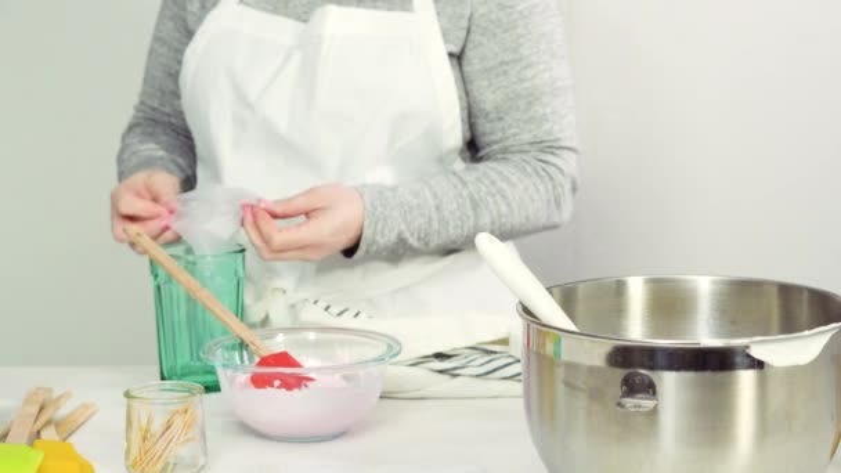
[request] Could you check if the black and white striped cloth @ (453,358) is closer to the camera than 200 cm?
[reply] yep
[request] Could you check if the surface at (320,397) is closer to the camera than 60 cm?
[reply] nope
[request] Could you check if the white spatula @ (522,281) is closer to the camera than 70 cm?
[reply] nope
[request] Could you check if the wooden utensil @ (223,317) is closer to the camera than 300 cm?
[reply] yep
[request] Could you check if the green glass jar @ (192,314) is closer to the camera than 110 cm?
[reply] nope
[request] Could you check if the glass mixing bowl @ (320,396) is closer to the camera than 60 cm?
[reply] nope
